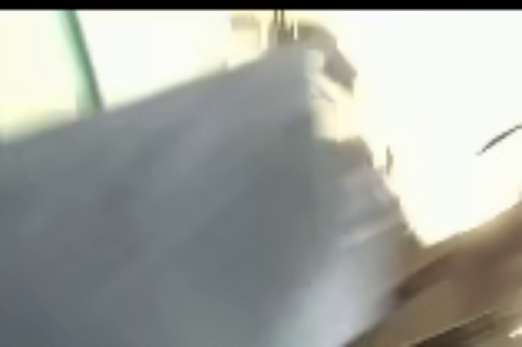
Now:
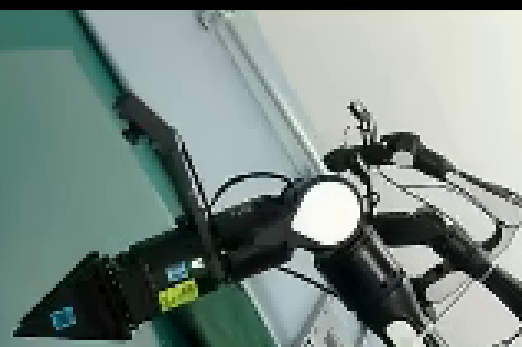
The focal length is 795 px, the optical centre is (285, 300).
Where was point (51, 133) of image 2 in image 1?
out of view
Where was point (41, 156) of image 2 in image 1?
out of view
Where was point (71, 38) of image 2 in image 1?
out of view
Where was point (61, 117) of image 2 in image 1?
out of view
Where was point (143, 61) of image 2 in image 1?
out of view
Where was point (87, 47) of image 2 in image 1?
out of view
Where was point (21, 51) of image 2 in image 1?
out of view
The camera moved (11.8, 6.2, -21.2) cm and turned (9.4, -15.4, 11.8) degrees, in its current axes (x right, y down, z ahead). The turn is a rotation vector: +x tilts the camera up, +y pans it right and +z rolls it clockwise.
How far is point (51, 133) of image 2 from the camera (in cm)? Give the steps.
Match in image 1: out of view, so can't triangulate
Depth ≈ 92.2 cm
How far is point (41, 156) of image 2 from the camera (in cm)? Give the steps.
Match in image 1: out of view, so can't triangulate
Depth ≈ 88.4 cm
